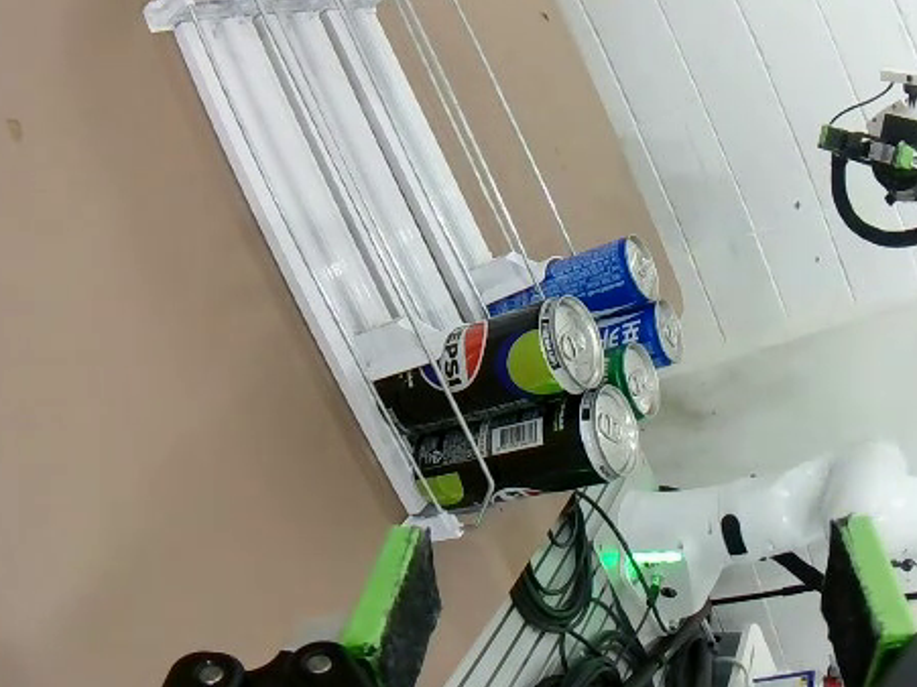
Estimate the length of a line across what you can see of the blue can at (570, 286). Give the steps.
True size ≈ 13.6 cm
Edge pixels: (489, 307), (655, 265)
Size in pixels = √((655 - 489)² + (307 - 265)²) = 171 px
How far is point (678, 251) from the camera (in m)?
2.056
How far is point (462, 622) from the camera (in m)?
0.475
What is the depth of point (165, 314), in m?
0.352
